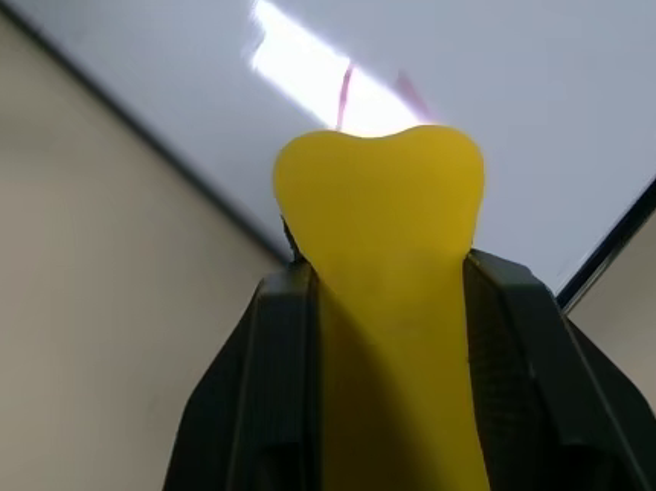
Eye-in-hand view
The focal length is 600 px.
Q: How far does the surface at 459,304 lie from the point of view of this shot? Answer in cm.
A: 9.5 cm
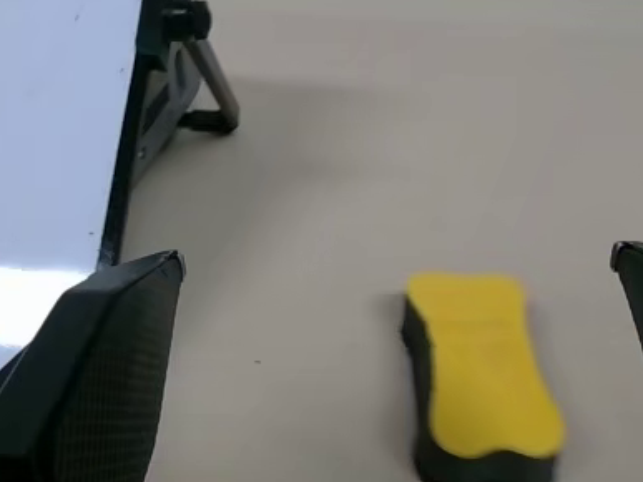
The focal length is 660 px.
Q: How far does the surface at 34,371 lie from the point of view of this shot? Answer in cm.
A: 6.6 cm
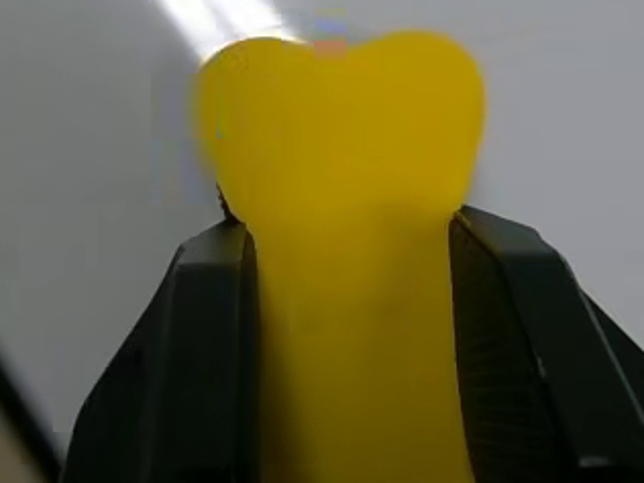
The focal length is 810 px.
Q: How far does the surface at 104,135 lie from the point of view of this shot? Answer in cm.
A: 11.5 cm
